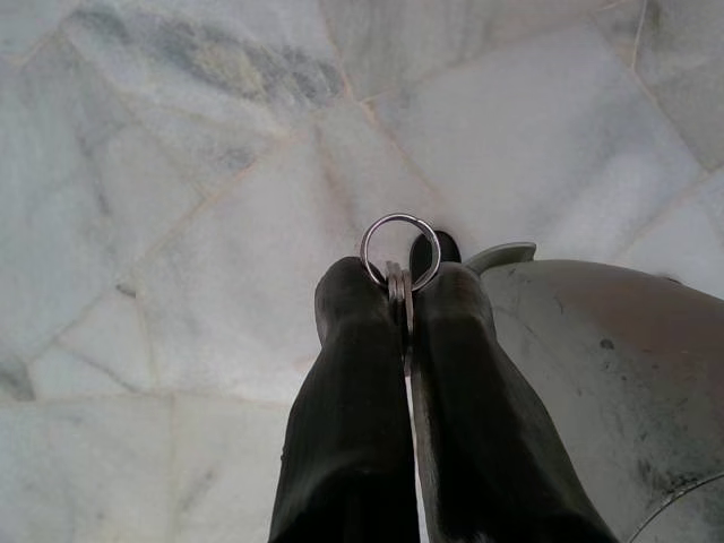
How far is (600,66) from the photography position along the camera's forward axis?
1.957 ft

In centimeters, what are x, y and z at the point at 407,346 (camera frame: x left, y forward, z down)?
(-0.8, 8.4, 1.4)

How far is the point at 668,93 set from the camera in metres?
0.59

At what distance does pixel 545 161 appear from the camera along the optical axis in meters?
0.61

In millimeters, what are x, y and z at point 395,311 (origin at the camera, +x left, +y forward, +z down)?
(-6, 87, 8)

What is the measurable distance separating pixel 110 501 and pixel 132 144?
22.03 inches

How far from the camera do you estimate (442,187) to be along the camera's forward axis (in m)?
0.62

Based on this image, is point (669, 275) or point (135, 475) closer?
point (669, 275)

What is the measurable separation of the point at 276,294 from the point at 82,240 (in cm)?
30.7

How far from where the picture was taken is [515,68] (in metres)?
0.60

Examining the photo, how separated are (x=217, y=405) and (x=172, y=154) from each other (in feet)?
1.23

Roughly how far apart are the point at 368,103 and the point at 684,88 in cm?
41.3

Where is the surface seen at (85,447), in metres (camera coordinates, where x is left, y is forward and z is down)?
(0.442, 0.714, 0.283)

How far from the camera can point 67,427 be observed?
71.2cm

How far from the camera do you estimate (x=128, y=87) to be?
0.64m

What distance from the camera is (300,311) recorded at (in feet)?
2.16

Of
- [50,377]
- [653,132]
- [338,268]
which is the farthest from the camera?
[50,377]

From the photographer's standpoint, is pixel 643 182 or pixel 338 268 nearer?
pixel 338 268

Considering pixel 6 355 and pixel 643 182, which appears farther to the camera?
pixel 6 355

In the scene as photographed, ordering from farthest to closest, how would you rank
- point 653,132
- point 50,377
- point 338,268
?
point 50,377 → point 653,132 → point 338,268

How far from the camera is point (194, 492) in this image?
27.76 inches

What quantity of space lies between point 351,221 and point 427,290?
0.56m

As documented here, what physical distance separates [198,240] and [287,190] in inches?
5.94
